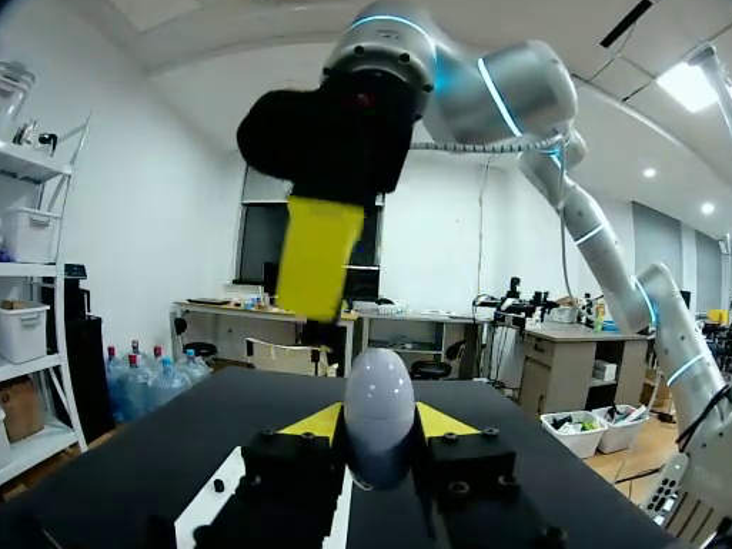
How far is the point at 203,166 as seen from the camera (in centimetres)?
264.7

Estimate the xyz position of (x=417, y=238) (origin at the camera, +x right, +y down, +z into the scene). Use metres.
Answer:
(0.519, -0.365, 3.015)

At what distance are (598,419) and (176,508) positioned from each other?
1886mm

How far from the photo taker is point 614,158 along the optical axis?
212.7 centimetres

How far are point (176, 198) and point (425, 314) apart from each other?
97.71 inches

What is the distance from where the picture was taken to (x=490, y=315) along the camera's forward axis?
246.5 centimetres

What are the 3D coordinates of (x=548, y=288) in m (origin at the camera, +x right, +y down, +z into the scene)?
(2.020, 0.133, 2.892)

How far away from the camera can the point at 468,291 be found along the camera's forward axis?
2.944m

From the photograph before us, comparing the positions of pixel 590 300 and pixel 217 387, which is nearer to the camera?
pixel 217 387

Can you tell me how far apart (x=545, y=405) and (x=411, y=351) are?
4.215 feet

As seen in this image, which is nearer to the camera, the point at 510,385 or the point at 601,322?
the point at 601,322

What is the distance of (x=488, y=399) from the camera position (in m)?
0.562

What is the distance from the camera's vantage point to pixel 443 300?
2942 millimetres

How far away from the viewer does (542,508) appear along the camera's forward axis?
20.7 cm

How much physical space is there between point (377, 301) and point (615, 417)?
2.111m

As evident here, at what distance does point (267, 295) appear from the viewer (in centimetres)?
253.7

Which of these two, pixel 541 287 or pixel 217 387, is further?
pixel 541 287
